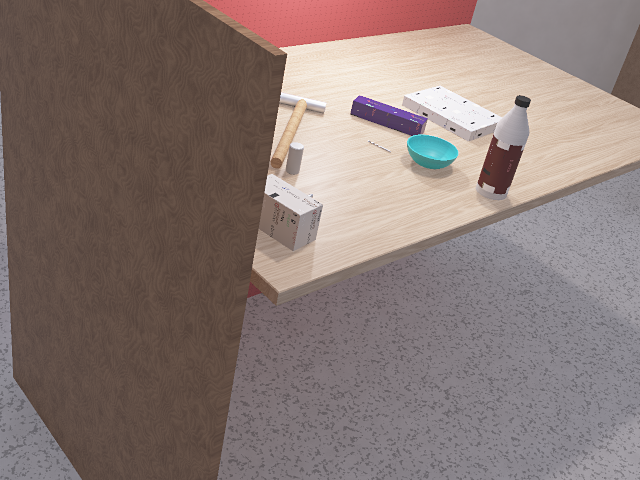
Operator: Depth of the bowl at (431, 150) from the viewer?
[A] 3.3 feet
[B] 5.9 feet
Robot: [B]
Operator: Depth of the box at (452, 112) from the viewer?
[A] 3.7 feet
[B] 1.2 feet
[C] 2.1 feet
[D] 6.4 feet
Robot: [D]
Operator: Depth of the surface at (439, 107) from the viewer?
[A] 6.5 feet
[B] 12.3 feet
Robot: [A]
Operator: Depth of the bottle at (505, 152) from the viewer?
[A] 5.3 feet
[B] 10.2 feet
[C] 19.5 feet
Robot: [A]
